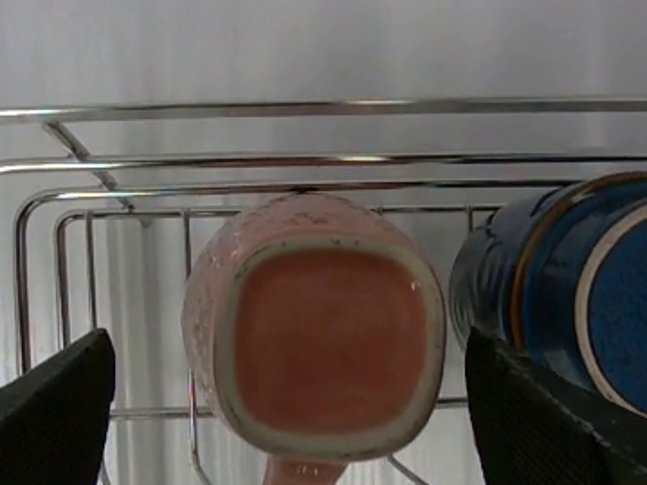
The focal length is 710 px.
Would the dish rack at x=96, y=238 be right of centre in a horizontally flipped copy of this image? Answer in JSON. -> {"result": "yes"}
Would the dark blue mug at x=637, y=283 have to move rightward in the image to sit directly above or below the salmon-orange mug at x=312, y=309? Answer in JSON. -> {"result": "no"}
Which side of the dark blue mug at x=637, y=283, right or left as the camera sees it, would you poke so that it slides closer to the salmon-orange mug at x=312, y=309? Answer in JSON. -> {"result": "right"}
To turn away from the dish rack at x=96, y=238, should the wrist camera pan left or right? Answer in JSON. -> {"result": "right"}
